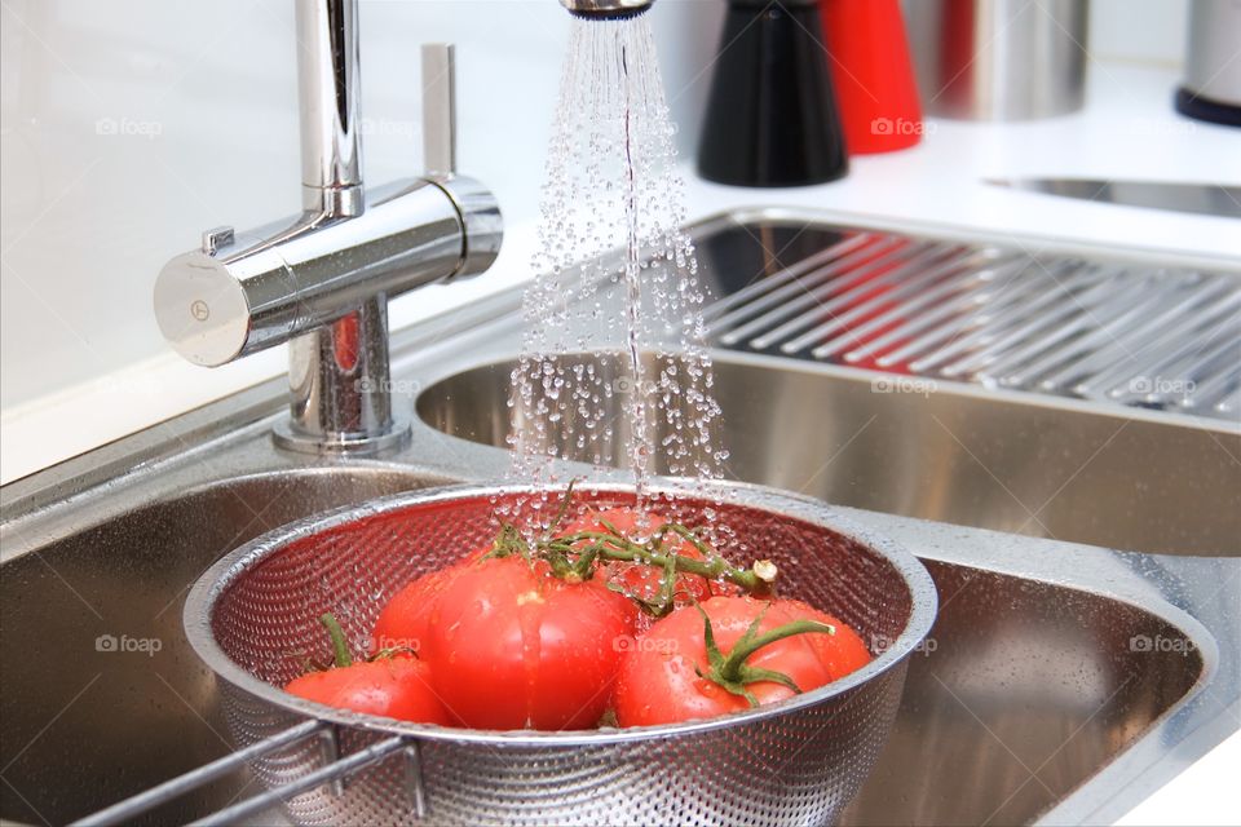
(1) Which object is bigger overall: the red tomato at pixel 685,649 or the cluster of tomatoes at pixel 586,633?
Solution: the cluster of tomatoes
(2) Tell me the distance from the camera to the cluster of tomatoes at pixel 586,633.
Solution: 849 millimetres
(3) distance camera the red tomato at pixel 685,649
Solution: 845 millimetres
